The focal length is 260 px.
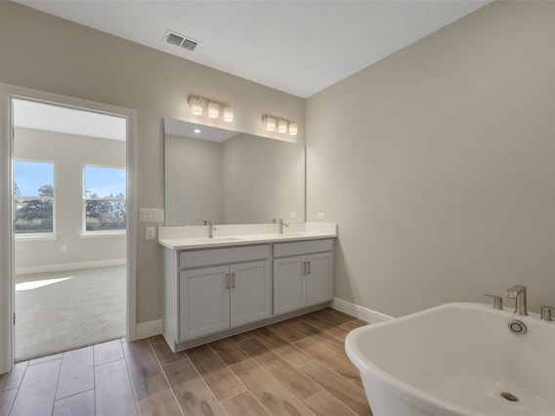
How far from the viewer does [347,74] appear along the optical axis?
2.91 meters

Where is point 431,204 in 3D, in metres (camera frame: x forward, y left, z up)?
(2.22, -1.31, 0.03)

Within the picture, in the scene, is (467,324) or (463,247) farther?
(463,247)

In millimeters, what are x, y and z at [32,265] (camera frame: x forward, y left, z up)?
(4952, 4564, -1067)

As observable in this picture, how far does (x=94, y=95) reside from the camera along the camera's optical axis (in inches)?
87.2

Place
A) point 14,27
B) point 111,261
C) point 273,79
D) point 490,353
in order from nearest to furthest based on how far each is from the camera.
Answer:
point 490,353 → point 14,27 → point 273,79 → point 111,261

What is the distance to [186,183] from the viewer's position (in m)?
2.64

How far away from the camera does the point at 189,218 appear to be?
2650 mm

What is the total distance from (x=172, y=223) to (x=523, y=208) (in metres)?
2.79

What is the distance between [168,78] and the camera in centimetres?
256

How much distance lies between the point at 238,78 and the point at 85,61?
142cm

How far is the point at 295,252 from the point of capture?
2759 millimetres

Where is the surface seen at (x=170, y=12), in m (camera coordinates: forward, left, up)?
(2.02, 0.82, 1.51)

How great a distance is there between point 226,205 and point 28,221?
476 centimetres

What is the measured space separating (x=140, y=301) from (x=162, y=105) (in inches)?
72.2

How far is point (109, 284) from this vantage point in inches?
165

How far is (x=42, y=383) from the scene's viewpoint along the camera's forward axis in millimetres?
1763

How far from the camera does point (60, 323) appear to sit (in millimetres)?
2676

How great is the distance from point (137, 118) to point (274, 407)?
8.19 feet

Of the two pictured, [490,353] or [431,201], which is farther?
[431,201]

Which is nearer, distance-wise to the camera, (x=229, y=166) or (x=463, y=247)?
(x=463, y=247)

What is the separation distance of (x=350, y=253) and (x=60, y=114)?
505 centimetres

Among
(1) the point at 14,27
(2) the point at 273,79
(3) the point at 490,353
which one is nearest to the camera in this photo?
(3) the point at 490,353
